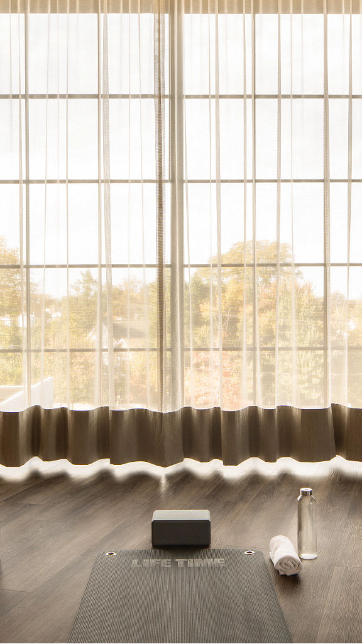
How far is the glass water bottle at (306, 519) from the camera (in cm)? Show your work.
Edges: (307, 487), (307, 560)
Actual size ≈ 25.9 cm
Apparent size = 560 − 487 = 73 px
Focal length ≈ 530 px
Depth = focal length × actual size / apparent size = 530 × 25.9 / 73 = 188.0 cm
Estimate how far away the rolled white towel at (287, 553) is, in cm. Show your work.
Edges: (275, 536), (293, 575)
Actual size ≈ 14.4 cm
Apparent size = √((293 − 275)² + (575 − 536)²) = 43 px
Depth = focal length × actual size / apparent size = 530 × 14.4 / 43 = 177.5 cm
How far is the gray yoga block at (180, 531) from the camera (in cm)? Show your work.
Edges: (151, 528), (210, 528)
Actual size ≈ 21.9 cm
Apparent size = 210 − 151 = 59 px
Depth = focal length × actual size / apparent size = 530 × 21.9 / 59 = 196.7 cm
